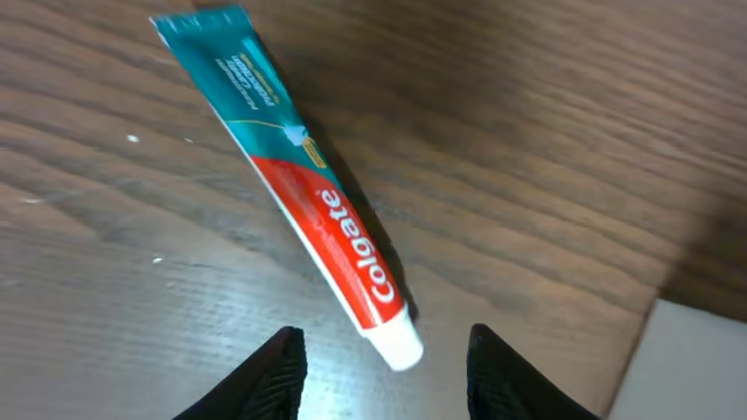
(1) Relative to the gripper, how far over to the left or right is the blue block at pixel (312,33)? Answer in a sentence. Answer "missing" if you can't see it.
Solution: missing
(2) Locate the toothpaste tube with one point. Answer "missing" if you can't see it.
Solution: (315,210)
